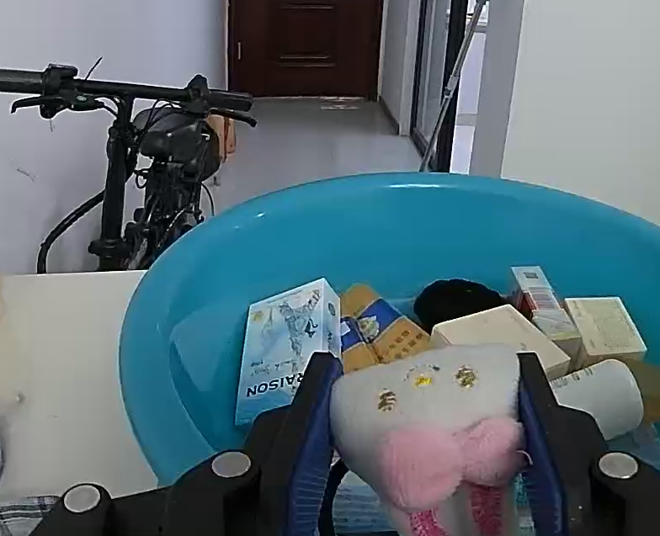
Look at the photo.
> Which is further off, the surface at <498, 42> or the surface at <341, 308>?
the surface at <498, 42>
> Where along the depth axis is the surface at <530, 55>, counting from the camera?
1.31 m
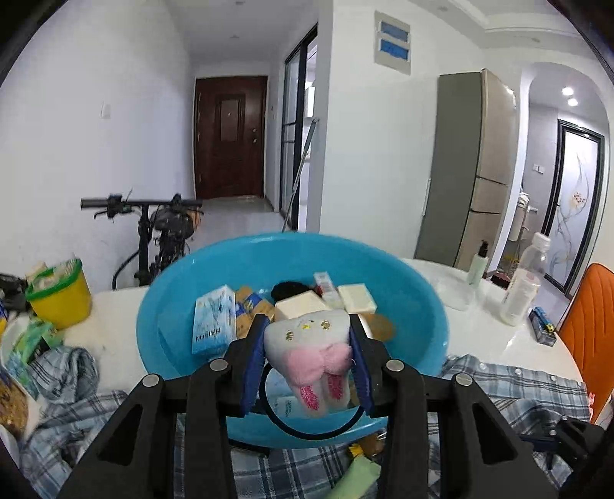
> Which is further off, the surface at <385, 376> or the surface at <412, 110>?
the surface at <412, 110>
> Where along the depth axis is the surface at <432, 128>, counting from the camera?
1.44 m
